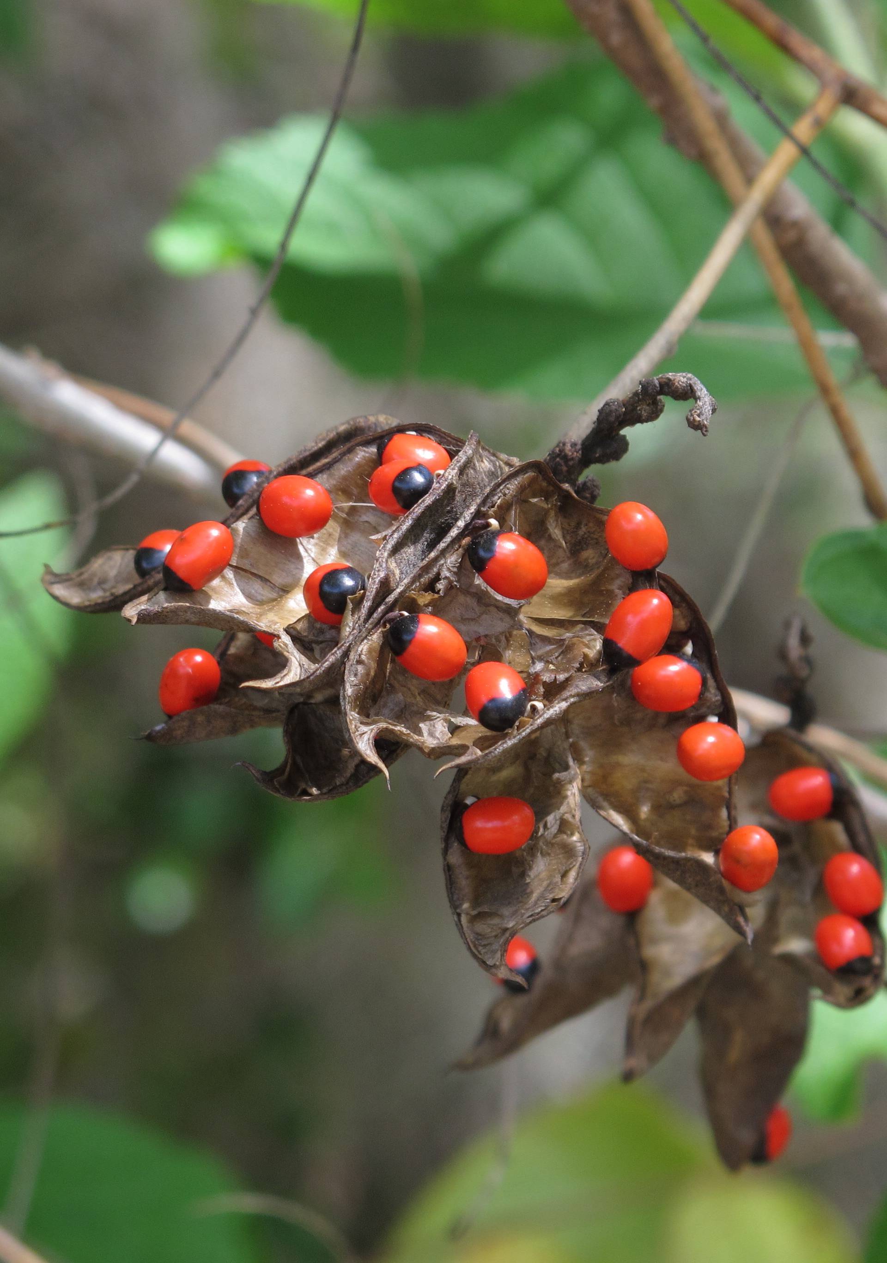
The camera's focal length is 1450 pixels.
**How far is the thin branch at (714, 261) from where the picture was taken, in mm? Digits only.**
137

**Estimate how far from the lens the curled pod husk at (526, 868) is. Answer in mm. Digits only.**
119

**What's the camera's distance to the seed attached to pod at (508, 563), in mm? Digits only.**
115

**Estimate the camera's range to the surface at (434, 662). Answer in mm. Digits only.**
113

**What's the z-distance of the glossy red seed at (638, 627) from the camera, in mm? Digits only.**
115

